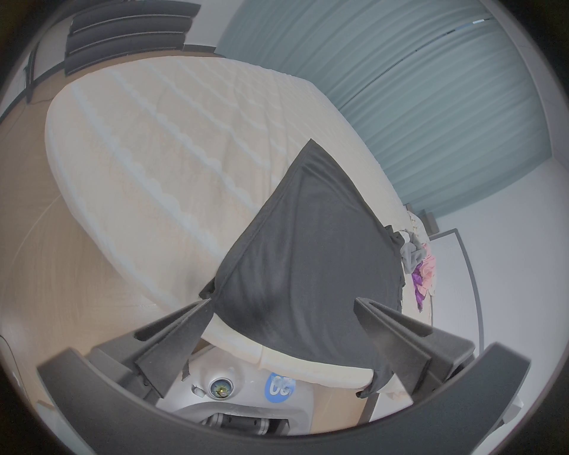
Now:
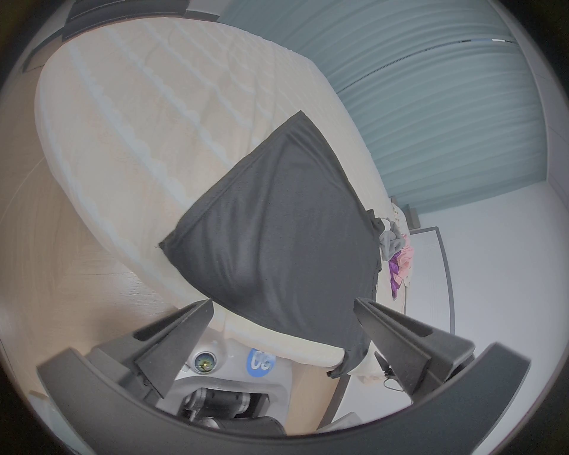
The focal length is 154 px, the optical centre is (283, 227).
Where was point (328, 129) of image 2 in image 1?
[338, 151]
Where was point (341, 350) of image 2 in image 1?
[370, 371]
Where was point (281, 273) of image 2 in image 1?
[311, 306]
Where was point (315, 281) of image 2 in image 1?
[342, 309]
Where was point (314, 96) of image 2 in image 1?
[320, 119]
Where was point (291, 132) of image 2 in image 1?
[306, 164]
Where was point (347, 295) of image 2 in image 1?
hidden
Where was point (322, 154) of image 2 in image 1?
[336, 179]
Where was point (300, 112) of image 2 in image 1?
[311, 140]
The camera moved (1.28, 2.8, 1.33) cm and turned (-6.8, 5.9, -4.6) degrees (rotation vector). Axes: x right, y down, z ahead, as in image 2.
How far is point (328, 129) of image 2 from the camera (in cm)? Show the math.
In image 1: (338, 151)
Lens distortion: too large to triangulate
Estimated depth ≈ 48.4 cm
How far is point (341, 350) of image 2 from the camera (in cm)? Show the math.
In image 1: (370, 371)
Lens distortion: too large to triangulate
Estimated depth ≈ 28.4 cm
